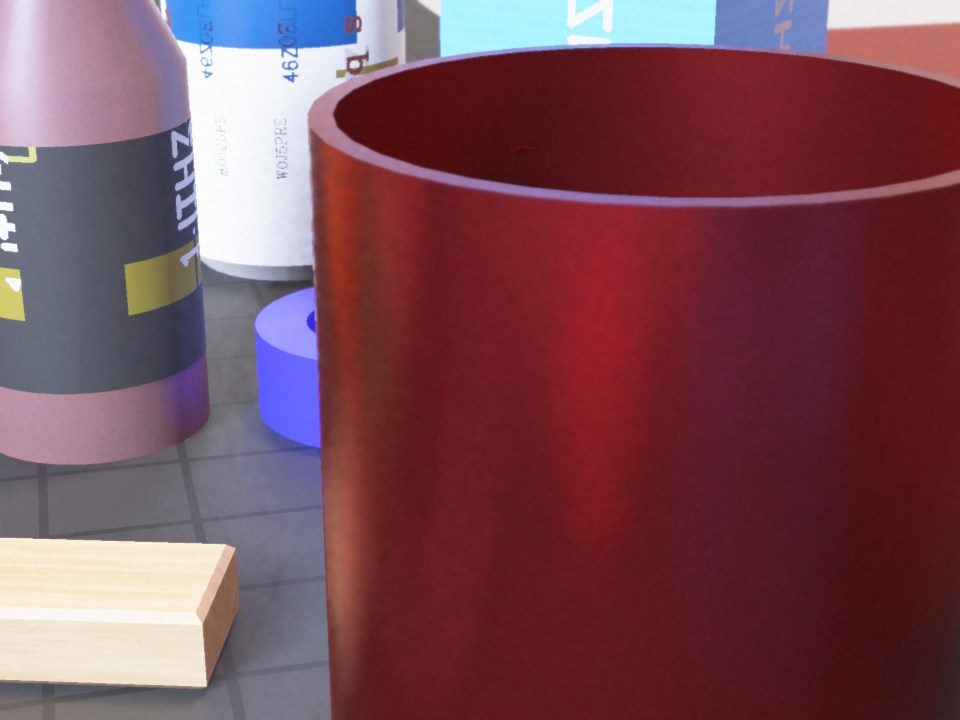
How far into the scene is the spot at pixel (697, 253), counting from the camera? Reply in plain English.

It's about 16.1 cm away.

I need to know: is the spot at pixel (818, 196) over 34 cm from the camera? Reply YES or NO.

NO

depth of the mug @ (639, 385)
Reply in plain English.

It's about 16.6 cm away.

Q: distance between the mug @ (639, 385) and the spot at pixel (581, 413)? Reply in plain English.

approx 0.7 cm

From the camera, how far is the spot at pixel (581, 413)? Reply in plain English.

I'd estimate 16.9 cm.

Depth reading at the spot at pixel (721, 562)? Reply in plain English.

17.3 cm from the camera.

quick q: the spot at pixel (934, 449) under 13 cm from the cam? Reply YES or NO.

NO

